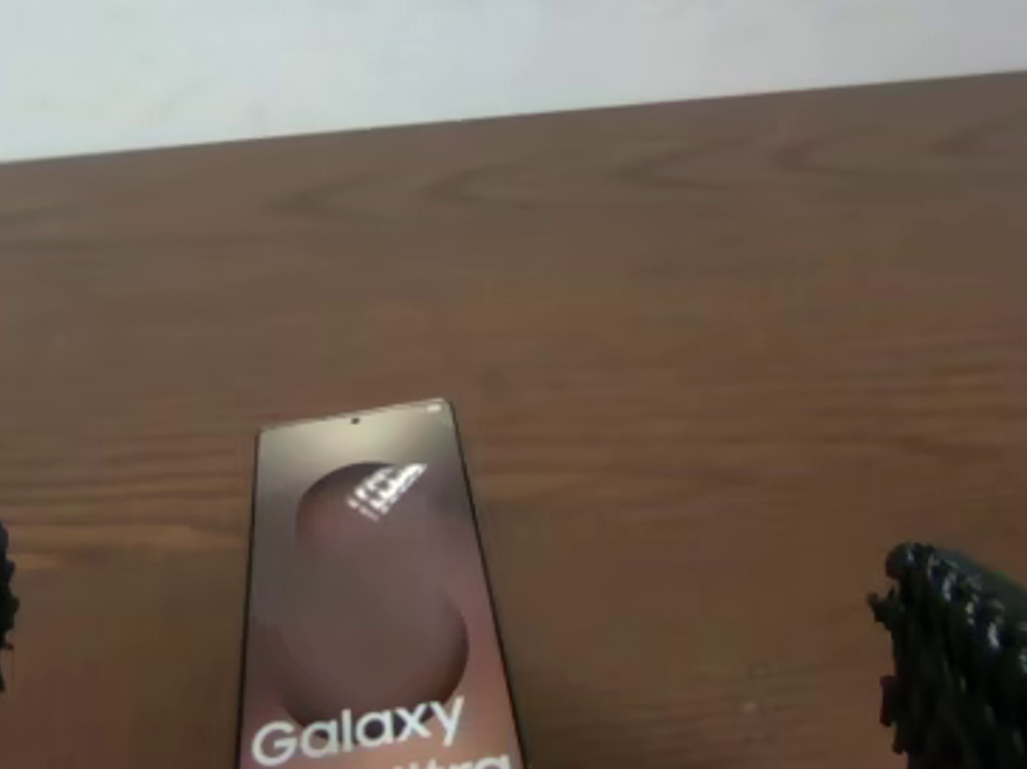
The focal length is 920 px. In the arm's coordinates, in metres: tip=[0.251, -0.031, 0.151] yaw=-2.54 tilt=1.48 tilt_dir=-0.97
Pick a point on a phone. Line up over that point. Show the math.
Phone: at (377, 688)
Where the gripper would land: below the image
Error right in the image: about -0.031 m
Error up in the image: about 0.096 m
Image right, in the arm's axes = (cos(yaw), sin(yaw)) = (cos(-2.54), sin(-2.54)) = (-0.824, -0.566)
Image up, in the arm's axes = (-sin(yaw), cos(yaw)) = (0.566, -0.824)
Move = error right * image right + error up * image up = -0.031 * (-0.824, -0.566) + 0.096 * (0.566, -0.824) = (0.080, -0.062) m
New position = tip + move = (0.251, -0.031) + (0.080, -0.062) = (0.331, -0.093) m
Length of the move = sqrt(0.080^2 + (-0.062)^2) = 0.101 m
Lined up before moving (within 0.02 m)? 0.101 >= 0.02, so no
